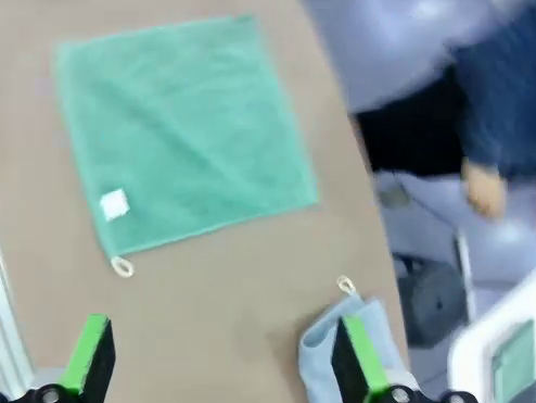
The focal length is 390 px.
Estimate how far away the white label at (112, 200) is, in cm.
54.0
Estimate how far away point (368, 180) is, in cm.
64.5
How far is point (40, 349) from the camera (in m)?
0.491
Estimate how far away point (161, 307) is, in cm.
53.9
